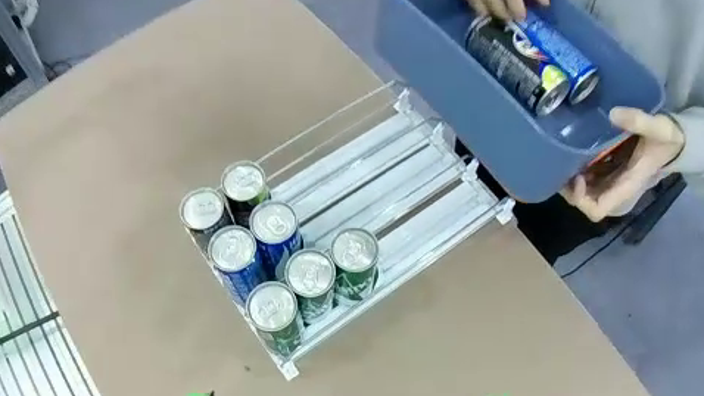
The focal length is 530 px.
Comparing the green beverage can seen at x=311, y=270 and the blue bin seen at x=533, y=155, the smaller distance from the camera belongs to the blue bin.
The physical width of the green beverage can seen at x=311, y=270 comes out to 47 mm.
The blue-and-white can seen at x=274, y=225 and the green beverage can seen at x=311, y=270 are 64 mm apart.
